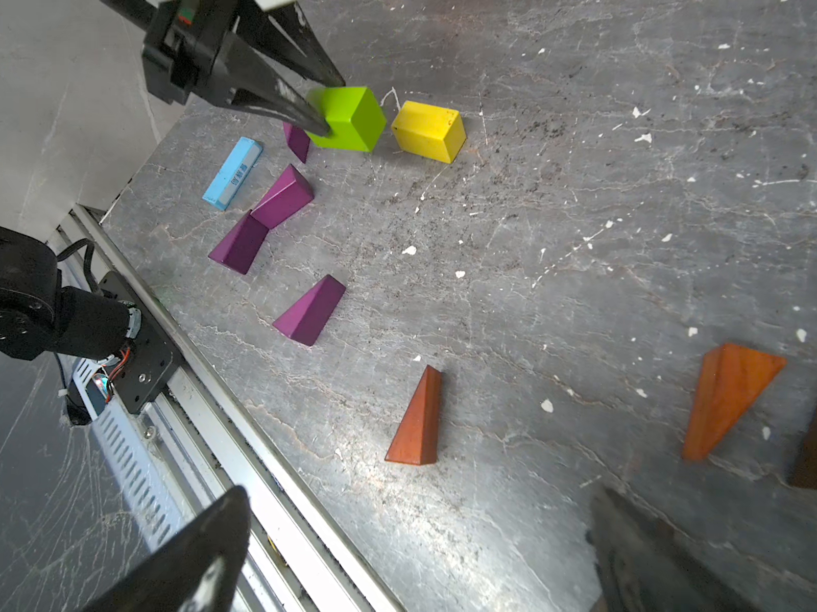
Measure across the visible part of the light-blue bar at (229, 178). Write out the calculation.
Real size ≈ 8.7 cm
Edge pixels: (212, 205), (254, 140)
Size in the image = sqrt((254 - 212)^2 + (205 - 140)^2) = 77 px
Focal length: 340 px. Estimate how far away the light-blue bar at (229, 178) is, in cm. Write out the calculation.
Distance from the camera = focal length * real size / size in the image = 340 * 8.7 / 77 = 38.4 cm
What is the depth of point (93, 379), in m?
0.371
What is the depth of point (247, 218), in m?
0.344
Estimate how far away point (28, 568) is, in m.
0.327
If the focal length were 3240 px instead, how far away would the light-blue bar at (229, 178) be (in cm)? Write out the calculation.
Distance from the camera = focal length * real size / size in the image = 3240 * 8.7 / 77 = 366.1 cm
